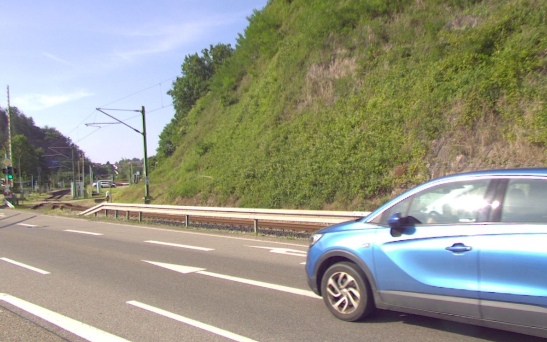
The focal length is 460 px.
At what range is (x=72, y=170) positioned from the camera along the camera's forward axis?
65.5 meters

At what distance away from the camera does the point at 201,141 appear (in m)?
44.9

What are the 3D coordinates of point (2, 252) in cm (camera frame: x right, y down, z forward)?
(-693, 203, 1178)

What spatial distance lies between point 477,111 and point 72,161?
2388 inches

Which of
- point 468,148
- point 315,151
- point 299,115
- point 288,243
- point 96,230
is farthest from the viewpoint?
point 299,115

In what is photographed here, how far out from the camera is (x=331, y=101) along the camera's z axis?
87.4ft

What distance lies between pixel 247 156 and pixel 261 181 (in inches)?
223

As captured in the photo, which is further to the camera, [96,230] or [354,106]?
[354,106]

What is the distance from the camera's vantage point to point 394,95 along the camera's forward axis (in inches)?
813

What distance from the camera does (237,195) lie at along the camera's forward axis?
25.5 metres

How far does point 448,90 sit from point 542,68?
132 inches

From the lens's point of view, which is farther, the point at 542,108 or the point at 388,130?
the point at 388,130

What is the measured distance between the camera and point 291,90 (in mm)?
31787

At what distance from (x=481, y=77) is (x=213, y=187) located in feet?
55.0

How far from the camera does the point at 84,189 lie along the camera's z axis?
63.9 metres

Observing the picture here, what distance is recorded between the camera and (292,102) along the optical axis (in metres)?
29.0

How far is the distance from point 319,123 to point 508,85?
32.4 ft

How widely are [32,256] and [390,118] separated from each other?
14857 millimetres

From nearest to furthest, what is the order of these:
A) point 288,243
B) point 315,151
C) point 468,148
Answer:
point 288,243, point 468,148, point 315,151

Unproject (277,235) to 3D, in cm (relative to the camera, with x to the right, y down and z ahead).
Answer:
(15, 198, 1442)

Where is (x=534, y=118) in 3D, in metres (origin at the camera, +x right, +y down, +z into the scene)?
(8.54, -1.69, 14.95)

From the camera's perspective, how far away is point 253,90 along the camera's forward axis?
1698 inches

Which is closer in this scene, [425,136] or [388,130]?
[425,136]
